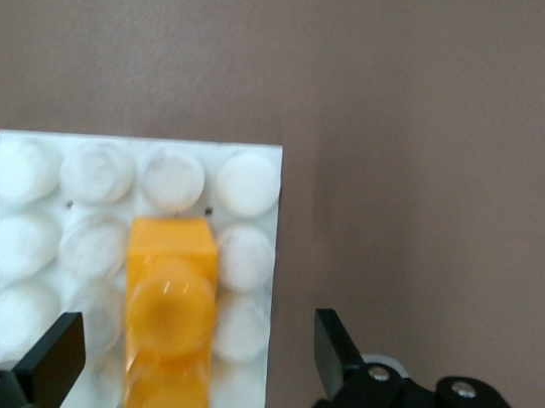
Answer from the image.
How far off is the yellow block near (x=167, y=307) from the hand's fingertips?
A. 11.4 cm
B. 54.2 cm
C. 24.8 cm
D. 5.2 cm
D
